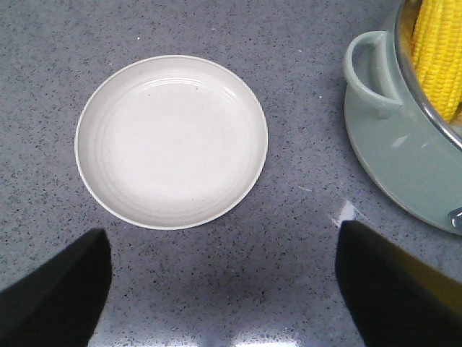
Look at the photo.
Query: Moving sideways at a steady speed, the pot at (408,150) would exit the picture quickest by heading which way, right or left?
Result: Right.
Query: Does the pot at (408,150) come after or before the image centre in a left-to-right scan?
Result: After.
